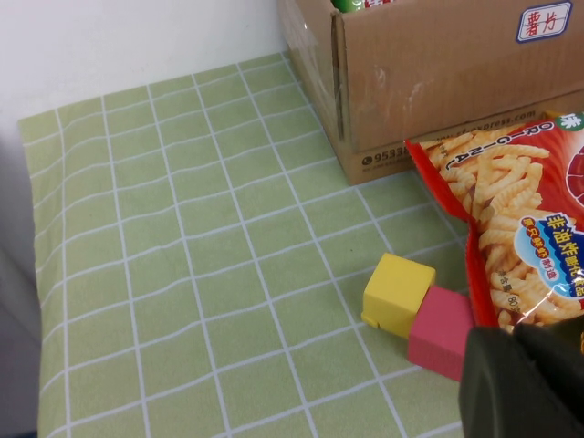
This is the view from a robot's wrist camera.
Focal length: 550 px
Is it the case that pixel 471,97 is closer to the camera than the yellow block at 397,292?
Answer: no
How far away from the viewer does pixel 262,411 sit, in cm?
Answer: 34.2 cm
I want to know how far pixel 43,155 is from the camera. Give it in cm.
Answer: 55.2 cm
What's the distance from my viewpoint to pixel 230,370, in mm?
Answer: 363 mm
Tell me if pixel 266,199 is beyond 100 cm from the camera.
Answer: no
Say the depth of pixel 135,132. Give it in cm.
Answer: 54.3 cm
